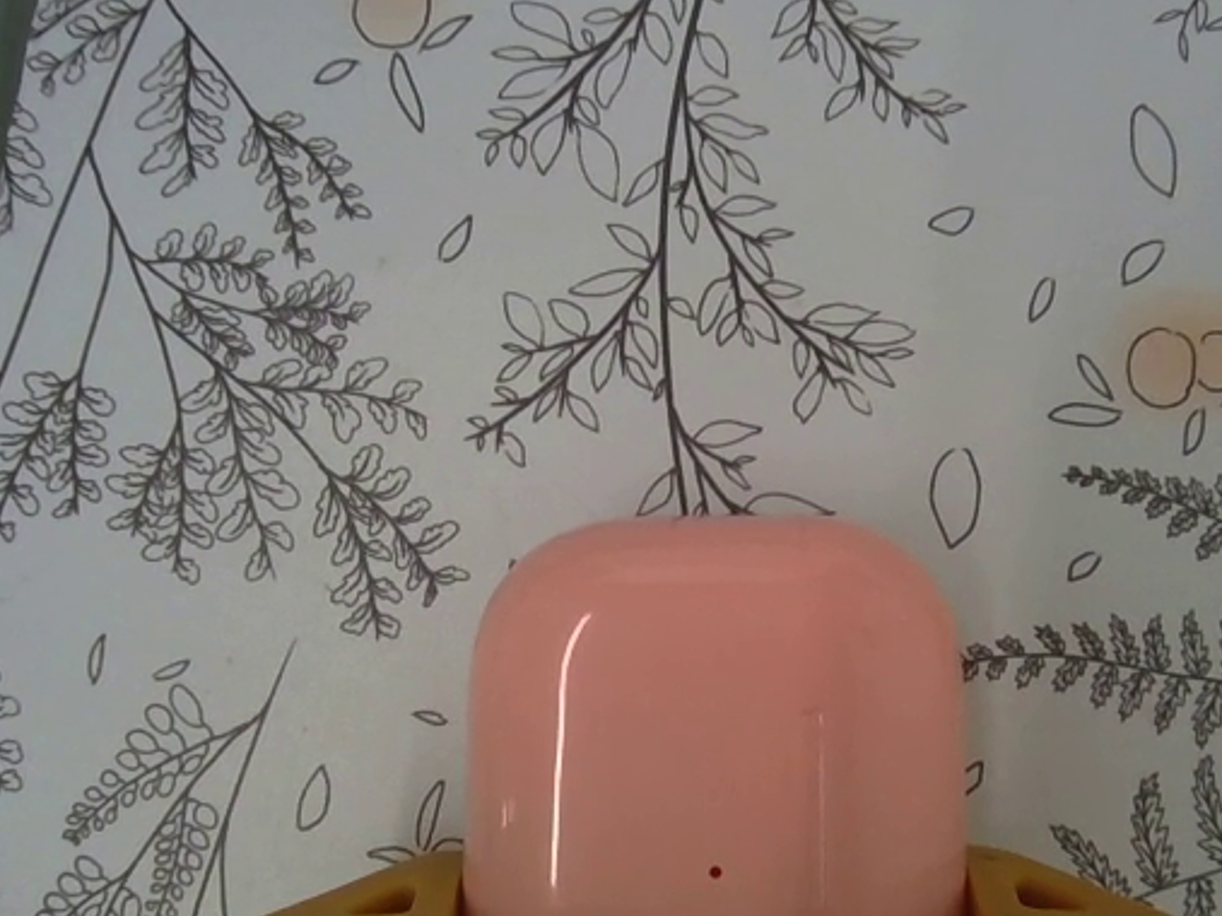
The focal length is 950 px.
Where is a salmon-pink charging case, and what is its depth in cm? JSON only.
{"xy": [714, 840], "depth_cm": 7.5}
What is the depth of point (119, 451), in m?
0.10
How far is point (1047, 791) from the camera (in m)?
0.10
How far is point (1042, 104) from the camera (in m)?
0.11
